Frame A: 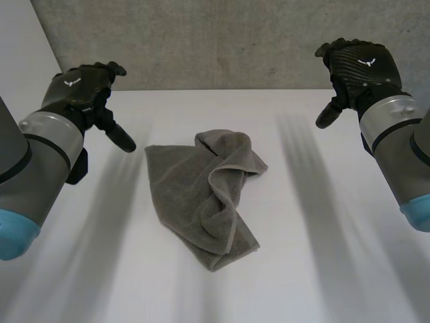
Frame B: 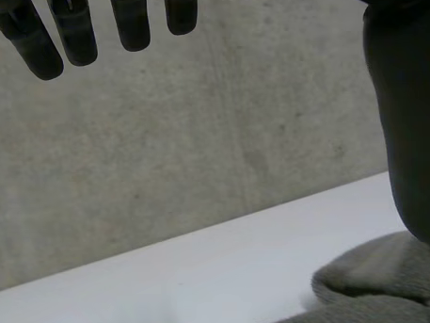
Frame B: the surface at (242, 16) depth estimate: 67.9 centimeters
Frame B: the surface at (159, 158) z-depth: 68.4 centimeters
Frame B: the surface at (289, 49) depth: 71.0 centimeters
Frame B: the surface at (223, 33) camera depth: 67.5 centimeters
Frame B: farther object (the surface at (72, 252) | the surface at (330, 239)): the surface at (72, 252)
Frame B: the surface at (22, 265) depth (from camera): 65.5 centimeters
